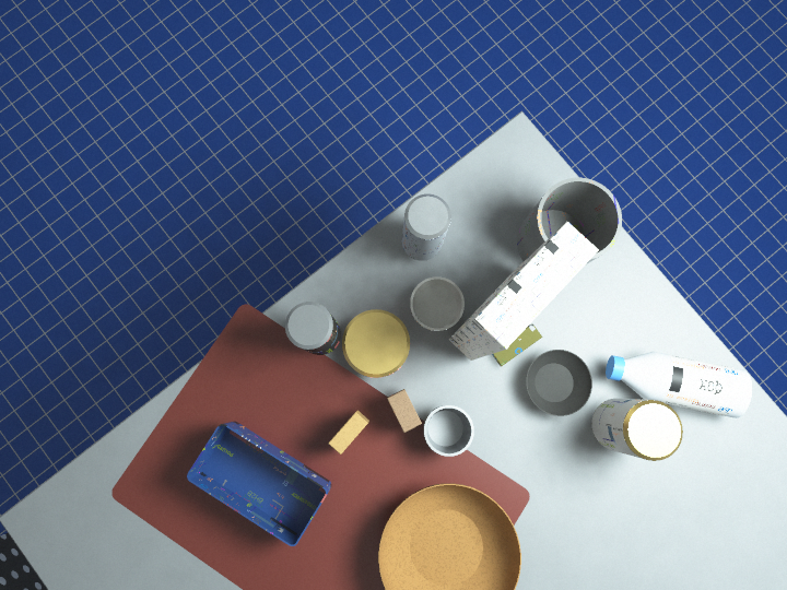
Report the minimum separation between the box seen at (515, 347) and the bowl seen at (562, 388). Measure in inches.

around 0.8 inches

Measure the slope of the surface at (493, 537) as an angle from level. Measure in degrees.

around 33 degrees

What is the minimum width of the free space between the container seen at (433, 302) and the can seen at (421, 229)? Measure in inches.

around 1.1 inches

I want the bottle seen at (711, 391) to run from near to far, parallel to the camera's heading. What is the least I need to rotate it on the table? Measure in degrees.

around 82 degrees

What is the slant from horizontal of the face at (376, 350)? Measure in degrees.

around 0 degrees

